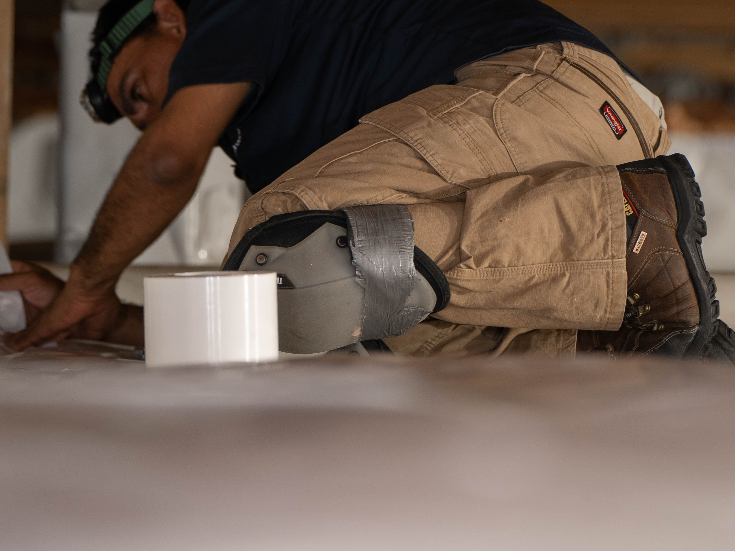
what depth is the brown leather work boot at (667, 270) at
About 2684 millimetres
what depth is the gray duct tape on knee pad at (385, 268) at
About 2573 millimetres
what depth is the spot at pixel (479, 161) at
About 2698 millimetres
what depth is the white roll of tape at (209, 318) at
About 2412 millimetres
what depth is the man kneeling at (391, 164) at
About 2666 millimetres
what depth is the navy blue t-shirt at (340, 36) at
About 3011 millimetres
